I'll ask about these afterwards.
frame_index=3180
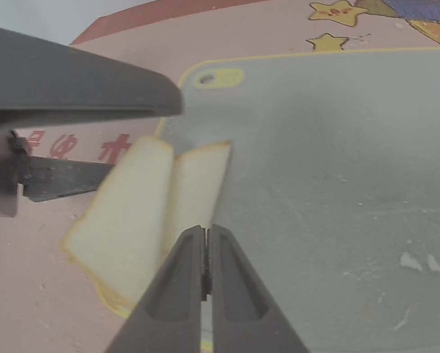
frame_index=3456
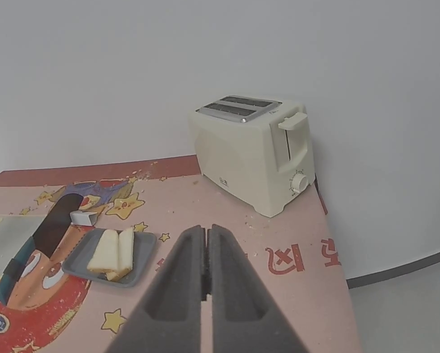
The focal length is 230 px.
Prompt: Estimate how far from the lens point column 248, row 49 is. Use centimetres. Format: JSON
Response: {"answer_cm": 49.2}

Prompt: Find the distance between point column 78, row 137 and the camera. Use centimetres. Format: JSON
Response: {"answer_cm": 60.7}

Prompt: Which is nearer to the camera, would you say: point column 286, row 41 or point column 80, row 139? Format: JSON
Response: {"answer": "point column 286, row 41"}

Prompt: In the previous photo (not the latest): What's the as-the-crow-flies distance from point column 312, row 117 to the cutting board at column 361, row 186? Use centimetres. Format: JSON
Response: {"answer_cm": 5.1}

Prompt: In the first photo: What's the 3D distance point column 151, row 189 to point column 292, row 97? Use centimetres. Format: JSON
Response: {"answer_cm": 10.5}

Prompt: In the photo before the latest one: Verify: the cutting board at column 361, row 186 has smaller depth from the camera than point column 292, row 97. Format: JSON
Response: {"answer": true}

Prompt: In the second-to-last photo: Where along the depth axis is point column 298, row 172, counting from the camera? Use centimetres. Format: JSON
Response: {"answer_cm": 12.2}

